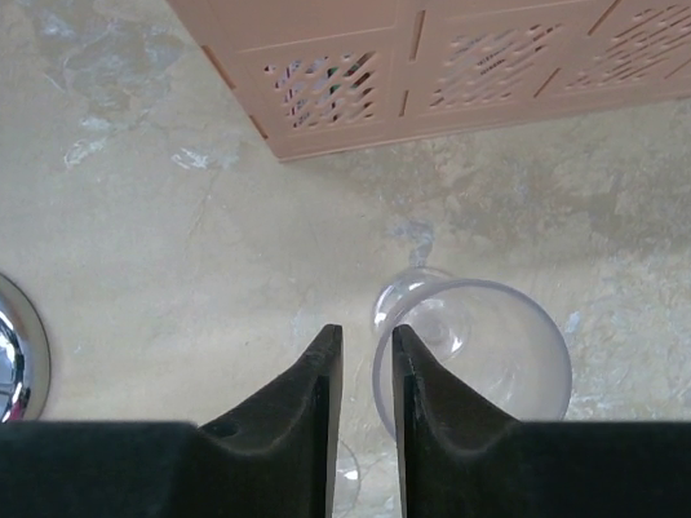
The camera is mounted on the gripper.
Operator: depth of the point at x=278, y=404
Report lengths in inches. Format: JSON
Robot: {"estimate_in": 3.5}
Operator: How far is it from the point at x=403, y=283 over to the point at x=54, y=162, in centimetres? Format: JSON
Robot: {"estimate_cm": 25.3}
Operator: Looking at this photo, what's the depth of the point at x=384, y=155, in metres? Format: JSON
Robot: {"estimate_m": 0.349}
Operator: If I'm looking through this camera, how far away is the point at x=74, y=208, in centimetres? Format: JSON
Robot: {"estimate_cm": 35.6}
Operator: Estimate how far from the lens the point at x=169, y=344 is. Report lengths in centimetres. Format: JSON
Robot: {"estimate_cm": 34.8}
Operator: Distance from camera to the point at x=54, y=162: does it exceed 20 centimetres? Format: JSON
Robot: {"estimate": true}
